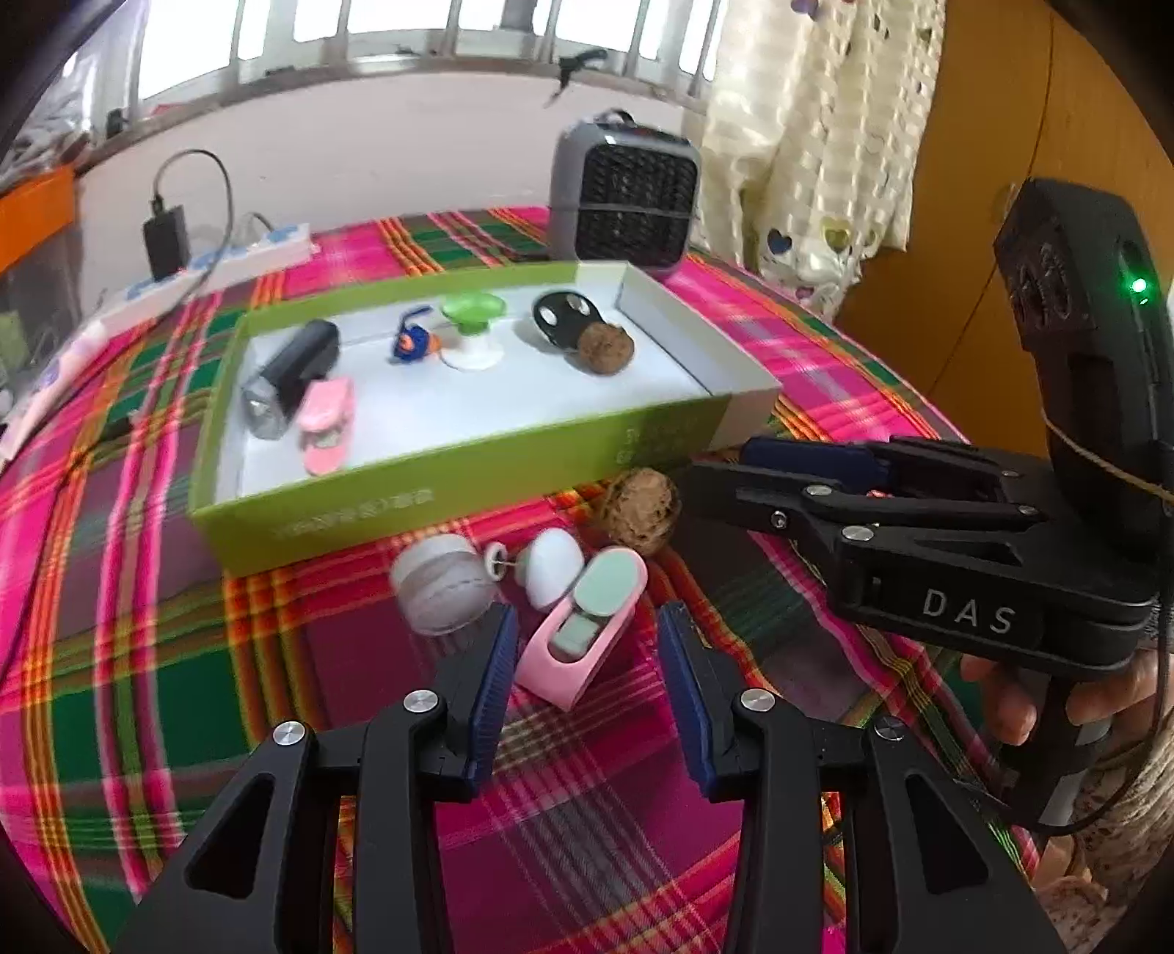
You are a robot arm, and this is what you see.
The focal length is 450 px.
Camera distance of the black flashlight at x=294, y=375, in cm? Depth: 16.1 cm.
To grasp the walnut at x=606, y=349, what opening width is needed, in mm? Best guess: 29 mm.
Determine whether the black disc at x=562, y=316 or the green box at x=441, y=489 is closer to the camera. The green box is nearer the lens.
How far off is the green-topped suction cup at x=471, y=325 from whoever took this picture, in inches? Approximately 7.8 in.
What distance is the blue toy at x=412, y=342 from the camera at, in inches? 7.9 in from the camera.
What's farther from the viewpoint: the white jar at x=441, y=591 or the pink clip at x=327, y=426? That would be the pink clip.
